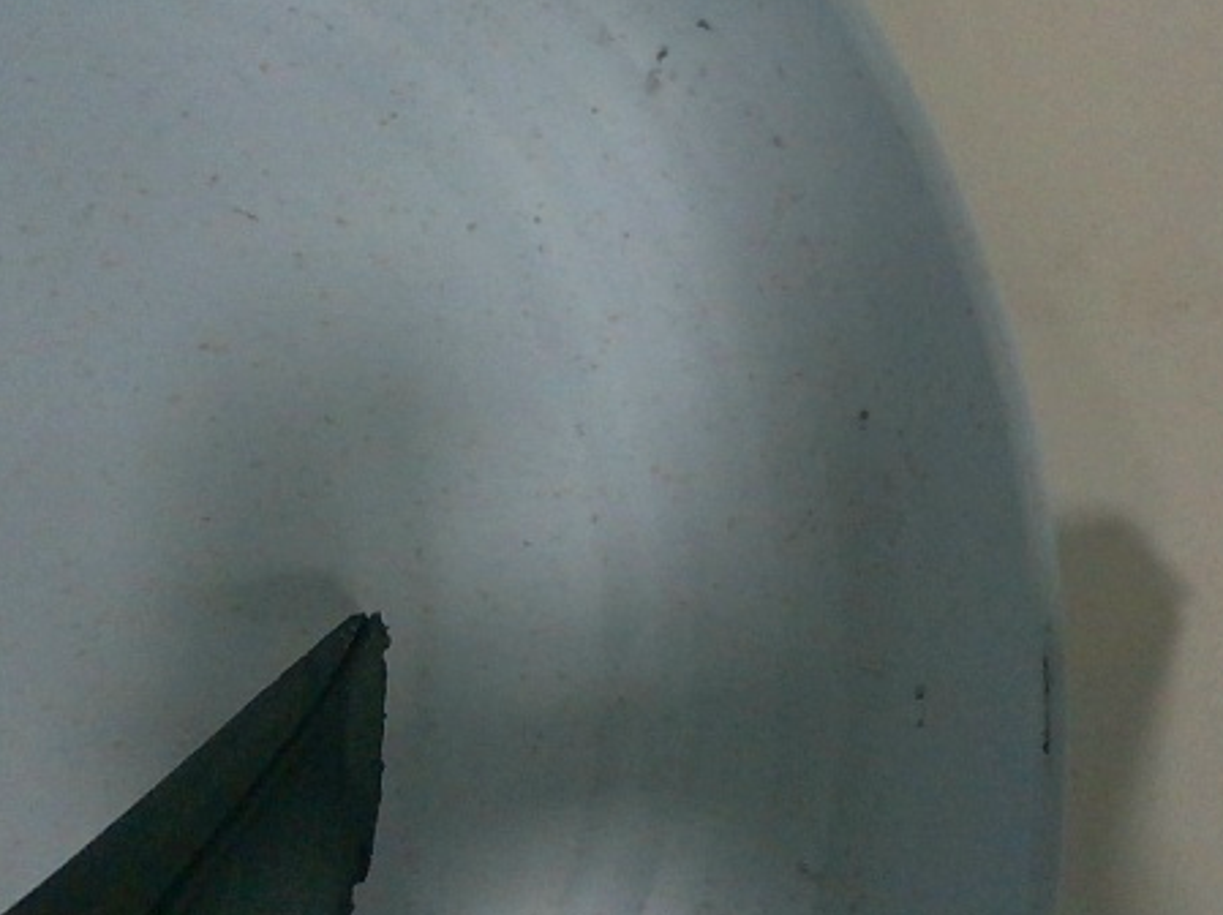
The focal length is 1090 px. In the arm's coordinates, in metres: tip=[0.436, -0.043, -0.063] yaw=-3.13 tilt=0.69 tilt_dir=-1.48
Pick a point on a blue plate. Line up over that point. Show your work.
Blue plate: pixel (369, 257)
Going straight down, the gripper lands at: (780, 620)
Error right in the picture: about -0.043 m
Error up in the picture: about 0.035 m
Picture right, in the arm's axes = (cos(yaw), sin(yaw)) = (cos(-3.13), sin(-3.13)) = (-1.000, -0.012)
Picture up, in the arm's axes = (-sin(yaw), cos(yaw)) = (0.012, -1.000)
Move = error right * picture right + error up * picture up = -0.043 * (-1.000, -0.012) + 0.035 * (0.012, -1.000) = (0.043, -0.034) m
Target = tip + move = (0.436, -0.043) + (0.043, -0.034) = (0.479, -0.077) m
Distance to move = sqrt(0.043^2 + (-0.034)^2) = 0.055 m
Lined up already (within 0.02 m)? 0.055 >= 0.02, so no
